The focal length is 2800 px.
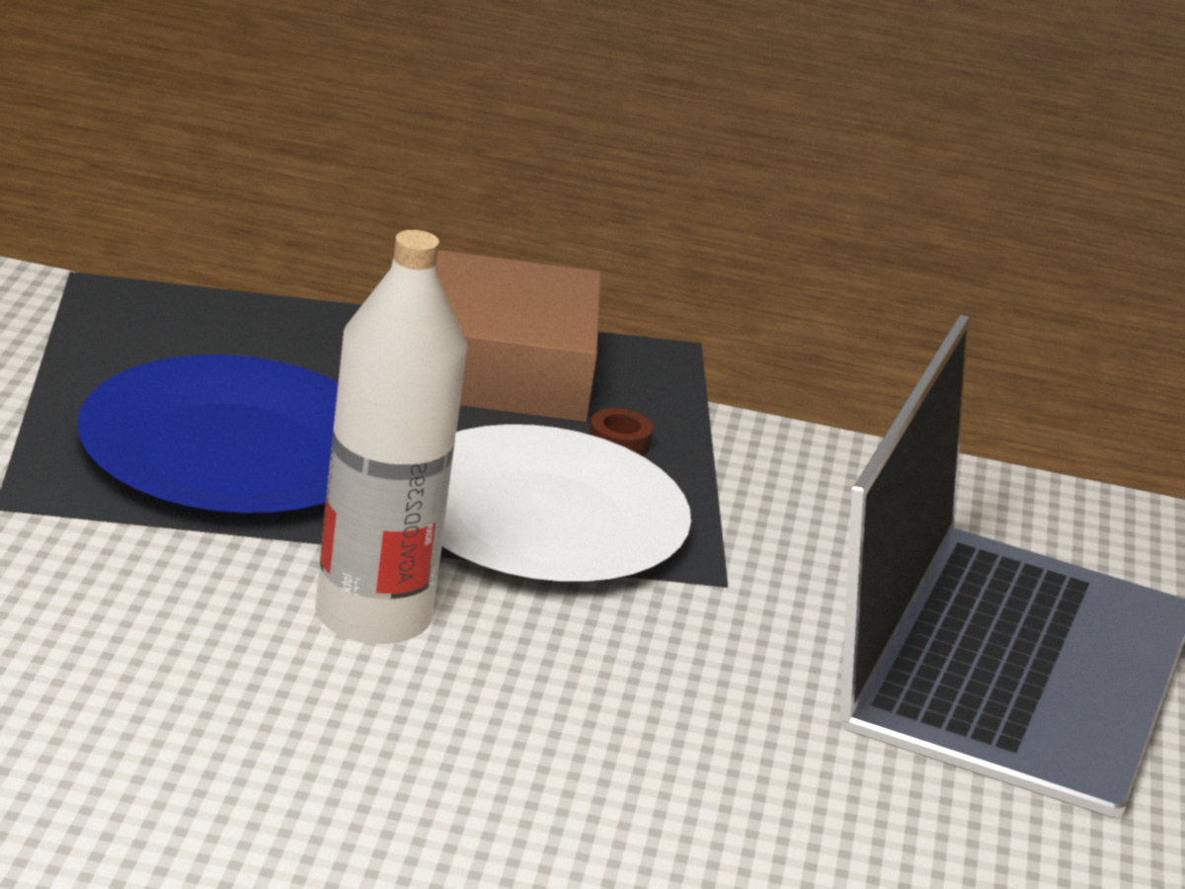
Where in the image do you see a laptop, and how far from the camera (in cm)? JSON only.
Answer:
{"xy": [991, 627], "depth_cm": 217.6}

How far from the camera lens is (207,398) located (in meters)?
2.323

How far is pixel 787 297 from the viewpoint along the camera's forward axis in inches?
166.44

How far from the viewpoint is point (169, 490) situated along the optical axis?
217.7cm

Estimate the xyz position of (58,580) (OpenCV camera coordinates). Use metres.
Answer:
(-0.396, 0.101, 2.078)

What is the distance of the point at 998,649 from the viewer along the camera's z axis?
2148mm

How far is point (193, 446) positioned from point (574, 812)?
0.520 m

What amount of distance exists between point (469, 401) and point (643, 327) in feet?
5.624

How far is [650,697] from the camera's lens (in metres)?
2.051

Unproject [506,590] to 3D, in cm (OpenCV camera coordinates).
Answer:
(-6.6, 11.2, 214.9)

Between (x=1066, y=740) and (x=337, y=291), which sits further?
(x=337, y=291)

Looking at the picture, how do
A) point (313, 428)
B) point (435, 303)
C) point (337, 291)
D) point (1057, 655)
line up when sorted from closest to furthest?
point (435, 303) < point (1057, 655) < point (313, 428) < point (337, 291)

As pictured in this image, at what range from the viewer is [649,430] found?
92.59 inches

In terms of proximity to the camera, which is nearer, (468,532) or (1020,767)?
(1020,767)

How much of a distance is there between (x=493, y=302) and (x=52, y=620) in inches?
21.46

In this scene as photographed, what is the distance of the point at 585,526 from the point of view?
7.325 feet

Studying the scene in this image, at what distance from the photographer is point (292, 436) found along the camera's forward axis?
2.293 m

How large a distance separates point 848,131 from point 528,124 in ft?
1.869
